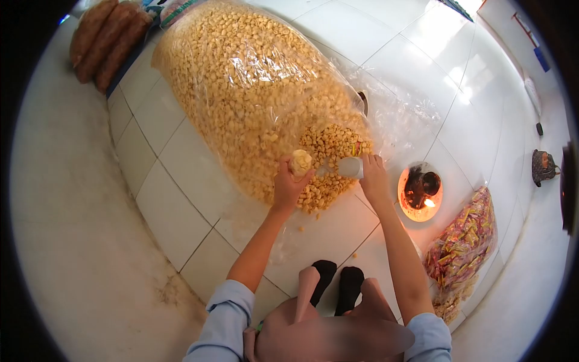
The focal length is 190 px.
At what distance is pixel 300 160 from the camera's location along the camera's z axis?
0.353 m

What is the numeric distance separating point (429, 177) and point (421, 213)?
0.420 feet

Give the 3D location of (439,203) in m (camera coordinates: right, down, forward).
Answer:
(0.507, 0.052, 0.489)

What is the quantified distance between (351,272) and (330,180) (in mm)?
306

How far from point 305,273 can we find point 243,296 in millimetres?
127

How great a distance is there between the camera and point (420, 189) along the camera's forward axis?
0.460 metres

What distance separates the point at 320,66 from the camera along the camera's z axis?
1.334 feet

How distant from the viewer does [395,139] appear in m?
0.491

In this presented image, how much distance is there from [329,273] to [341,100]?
1.679 ft

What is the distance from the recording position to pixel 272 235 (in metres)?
0.374

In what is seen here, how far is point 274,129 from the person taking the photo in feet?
1.523

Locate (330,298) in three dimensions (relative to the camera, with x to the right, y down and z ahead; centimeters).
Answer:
(12.0, 34.8, 50.3)

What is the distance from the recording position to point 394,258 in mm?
294

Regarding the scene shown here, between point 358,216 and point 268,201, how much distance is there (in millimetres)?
274

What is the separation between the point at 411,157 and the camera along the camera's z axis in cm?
52.0

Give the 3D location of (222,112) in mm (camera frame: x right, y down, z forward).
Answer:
(-174, -189, 415)

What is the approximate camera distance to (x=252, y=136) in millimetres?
452
